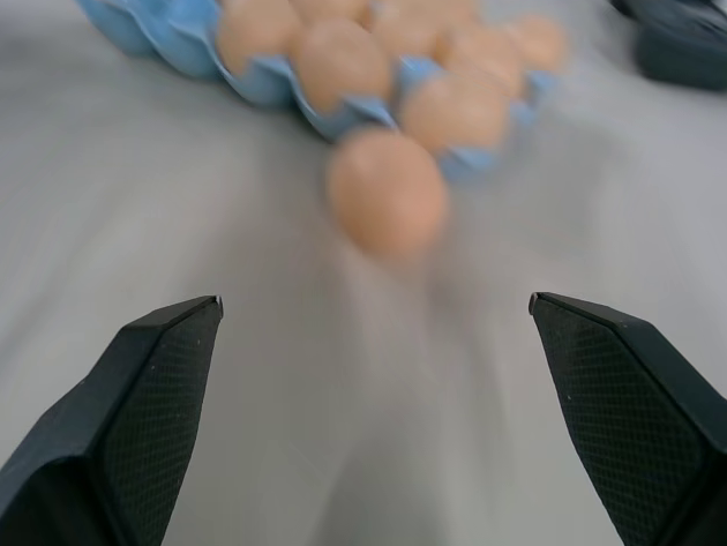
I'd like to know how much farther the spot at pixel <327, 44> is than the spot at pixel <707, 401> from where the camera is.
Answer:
It's 5.1 inches deeper.
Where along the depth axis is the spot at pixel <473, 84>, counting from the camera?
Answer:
Depth: 7.4 inches.
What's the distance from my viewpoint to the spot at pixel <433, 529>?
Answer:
4.4 inches, roughly.
